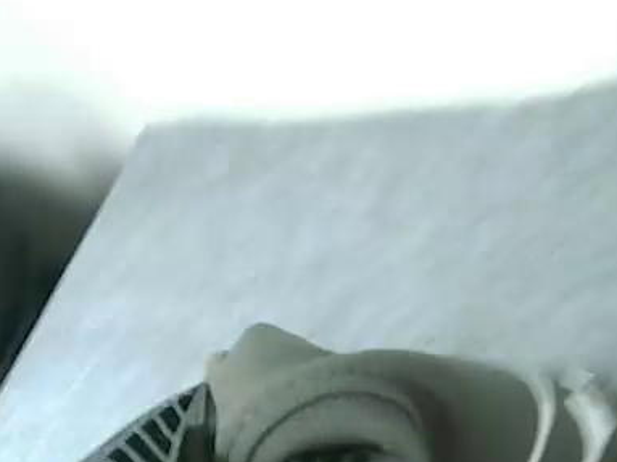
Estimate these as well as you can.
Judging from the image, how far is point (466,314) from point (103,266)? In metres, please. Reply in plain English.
~0.285 metres
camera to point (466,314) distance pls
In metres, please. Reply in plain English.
0.416 metres.
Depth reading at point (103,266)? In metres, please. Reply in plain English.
Roughly 0.555 metres from the viewpoint.
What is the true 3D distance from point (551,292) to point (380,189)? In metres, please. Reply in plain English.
About 0.141 metres.
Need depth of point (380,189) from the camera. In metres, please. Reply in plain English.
Roughly 0.501 metres.
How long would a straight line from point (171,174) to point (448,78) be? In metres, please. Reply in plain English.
roughly 0.230 metres
